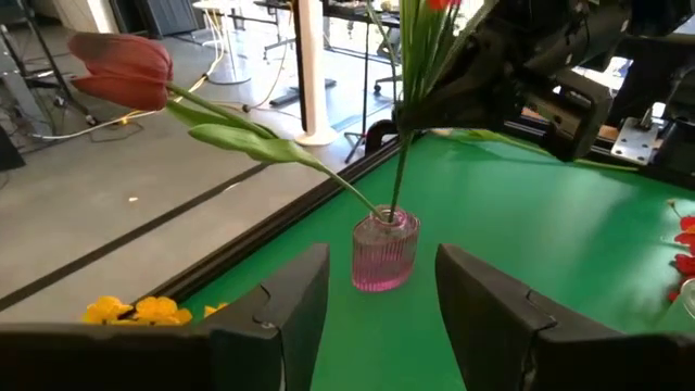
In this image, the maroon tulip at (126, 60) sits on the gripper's left.
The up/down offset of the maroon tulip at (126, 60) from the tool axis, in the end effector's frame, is 6.1 centimeters up.
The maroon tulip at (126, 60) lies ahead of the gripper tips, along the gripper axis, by 8.4 centimeters.
